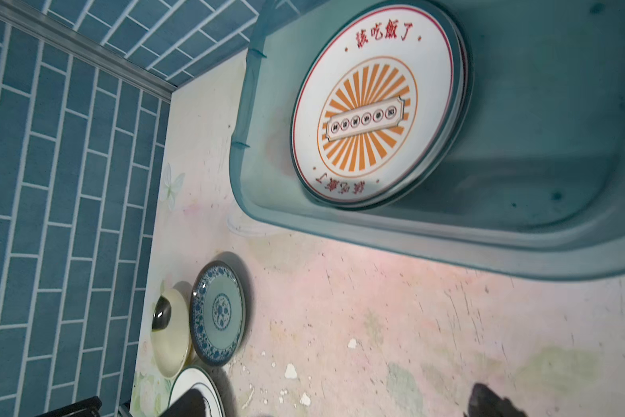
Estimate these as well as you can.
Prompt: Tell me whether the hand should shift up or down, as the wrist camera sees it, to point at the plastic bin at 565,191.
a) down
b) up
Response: b)

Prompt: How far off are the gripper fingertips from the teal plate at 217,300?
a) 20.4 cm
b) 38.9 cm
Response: b)

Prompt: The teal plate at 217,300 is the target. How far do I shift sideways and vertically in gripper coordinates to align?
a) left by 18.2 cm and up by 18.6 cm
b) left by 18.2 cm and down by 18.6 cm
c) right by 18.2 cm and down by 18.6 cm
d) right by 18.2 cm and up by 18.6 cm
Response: b)

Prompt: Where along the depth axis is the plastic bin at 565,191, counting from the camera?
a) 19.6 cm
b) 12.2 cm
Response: a)

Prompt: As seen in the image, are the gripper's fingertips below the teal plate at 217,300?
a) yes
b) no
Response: a)

